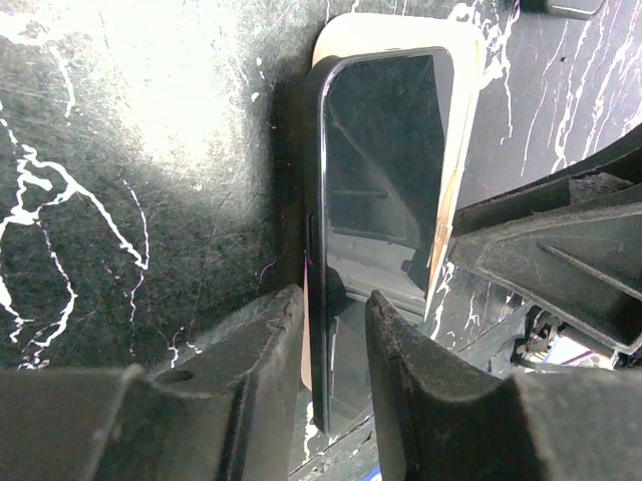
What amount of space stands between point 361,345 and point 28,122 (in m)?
0.133

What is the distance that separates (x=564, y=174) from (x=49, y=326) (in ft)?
0.649

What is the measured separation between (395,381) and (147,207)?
3.11 inches

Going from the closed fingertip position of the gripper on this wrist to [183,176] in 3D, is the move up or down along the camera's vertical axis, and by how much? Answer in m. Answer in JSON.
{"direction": "up", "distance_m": 0.036}

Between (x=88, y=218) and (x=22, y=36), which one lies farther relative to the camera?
(x=88, y=218)

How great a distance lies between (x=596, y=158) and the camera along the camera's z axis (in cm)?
18.4

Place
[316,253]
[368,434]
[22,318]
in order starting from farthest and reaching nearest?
[368,434]
[316,253]
[22,318]

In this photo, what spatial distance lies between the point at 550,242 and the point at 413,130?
0.071m

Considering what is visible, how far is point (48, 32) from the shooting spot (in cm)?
8.7

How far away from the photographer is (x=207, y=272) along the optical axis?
135mm

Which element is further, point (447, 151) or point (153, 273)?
point (447, 151)

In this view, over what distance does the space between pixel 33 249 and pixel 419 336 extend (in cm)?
9.1

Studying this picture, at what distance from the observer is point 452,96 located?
6.84 inches

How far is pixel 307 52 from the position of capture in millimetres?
126

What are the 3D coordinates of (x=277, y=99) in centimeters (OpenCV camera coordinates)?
(-1.2, -4.1, 12.7)

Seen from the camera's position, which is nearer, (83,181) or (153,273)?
(83,181)

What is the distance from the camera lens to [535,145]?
0.252 metres

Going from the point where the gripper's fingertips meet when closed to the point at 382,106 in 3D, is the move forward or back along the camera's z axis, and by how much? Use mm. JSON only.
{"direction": "back", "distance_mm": 20}

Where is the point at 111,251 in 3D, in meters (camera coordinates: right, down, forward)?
(-0.053, 0.003, 0.113)

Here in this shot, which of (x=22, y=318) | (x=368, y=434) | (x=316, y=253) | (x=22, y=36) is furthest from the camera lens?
(x=368, y=434)

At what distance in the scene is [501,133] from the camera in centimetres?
21.9

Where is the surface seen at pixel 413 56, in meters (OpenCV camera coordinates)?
(0.029, -0.056, 0.132)

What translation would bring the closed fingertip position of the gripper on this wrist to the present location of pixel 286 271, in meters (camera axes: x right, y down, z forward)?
(-0.016, -0.008, 0.009)

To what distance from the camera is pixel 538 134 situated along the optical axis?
0.817ft

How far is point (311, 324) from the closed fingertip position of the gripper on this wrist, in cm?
1.2

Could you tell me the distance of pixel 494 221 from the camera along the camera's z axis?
19.5 cm

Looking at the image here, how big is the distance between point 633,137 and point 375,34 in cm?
12.2
